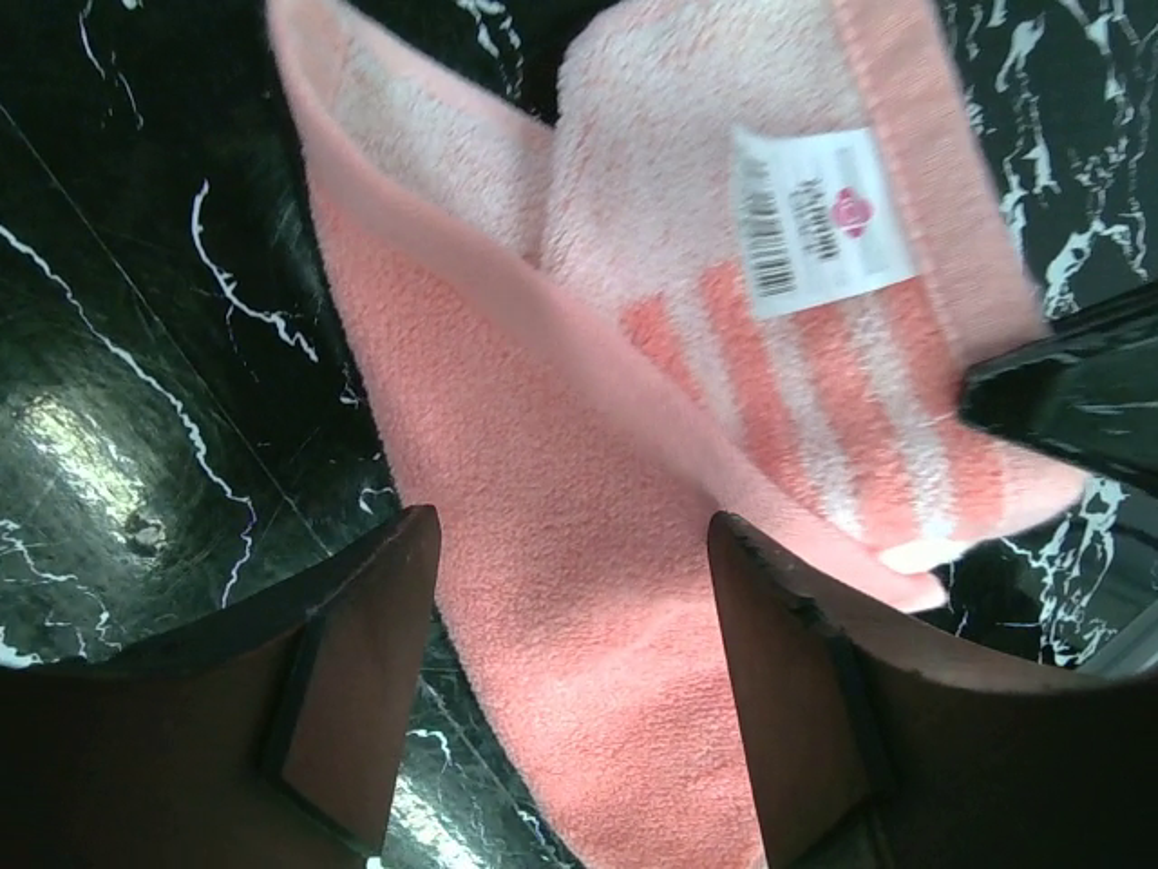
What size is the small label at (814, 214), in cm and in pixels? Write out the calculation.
Actual size ≈ 3.3 cm
Endpoints: (795, 139), (837, 300)
Size in pixels = √((837 - 795)² + (300 - 139)²) = 166 px
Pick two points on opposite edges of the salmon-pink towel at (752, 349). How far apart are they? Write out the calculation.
Actual size ≈ 13.2 cm
Endpoints: (394, 473), (1015, 260)
Size in pixels = √((1015 - 394)² + (473 - 260)²) = 657 px
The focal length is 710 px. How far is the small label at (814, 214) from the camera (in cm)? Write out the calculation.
Depth = focal length × actual size / size in pixels = 710 × 3.3 / 166 = 14.1 cm
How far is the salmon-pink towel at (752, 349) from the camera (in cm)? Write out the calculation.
Depth = focal length × actual size / size in pixels = 710 × 13.2 / 657 = 14.3 cm
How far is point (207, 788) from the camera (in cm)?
6.2
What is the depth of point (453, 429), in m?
0.153
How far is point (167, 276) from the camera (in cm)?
13.9
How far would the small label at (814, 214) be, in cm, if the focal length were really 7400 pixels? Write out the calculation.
Depth = focal length × actual size / size in pixels = 7400 × 3.3 / 166 = 147.1 cm
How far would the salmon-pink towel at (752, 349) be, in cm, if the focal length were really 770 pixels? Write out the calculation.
Depth = focal length × actual size / size in pixels = 770 × 13.2 / 657 = 15.5 cm
